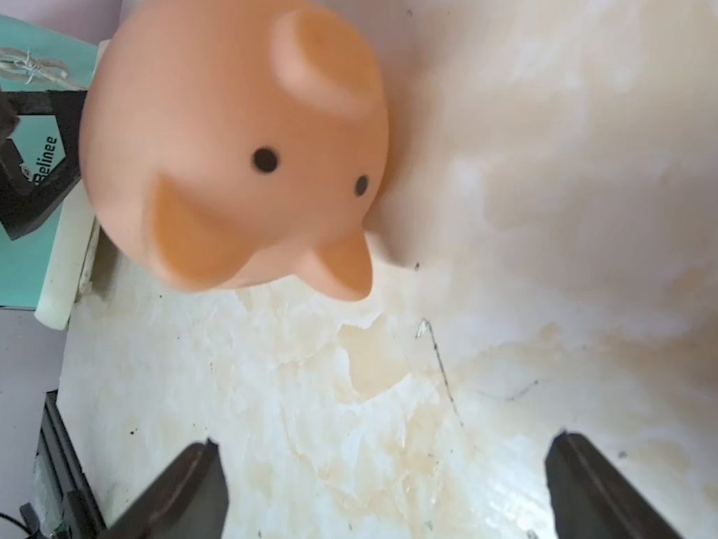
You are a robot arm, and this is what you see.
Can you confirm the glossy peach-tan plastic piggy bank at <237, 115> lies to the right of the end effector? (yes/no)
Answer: no
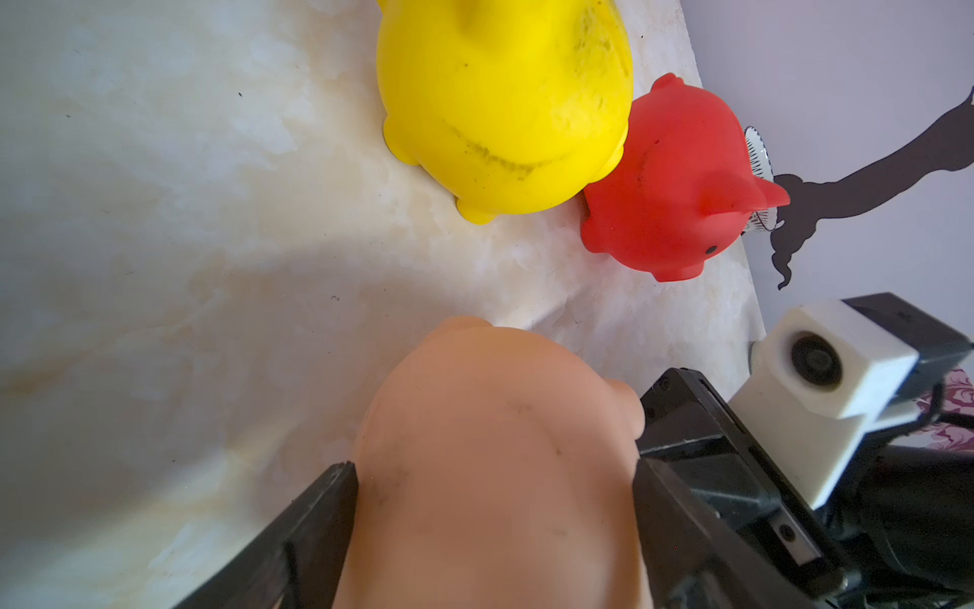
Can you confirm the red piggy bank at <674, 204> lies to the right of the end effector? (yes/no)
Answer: yes
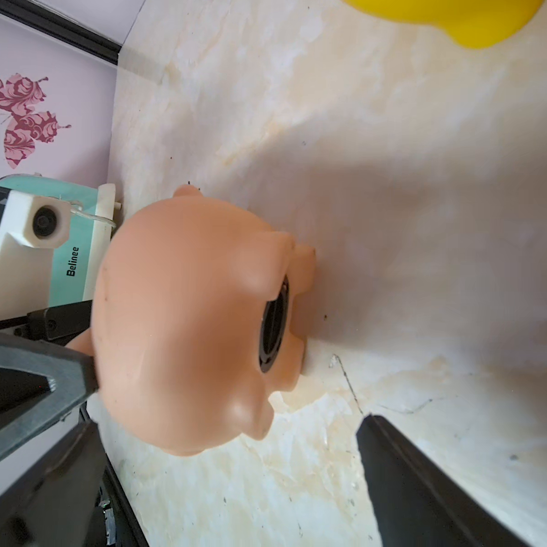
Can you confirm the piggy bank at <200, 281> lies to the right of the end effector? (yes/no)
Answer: no
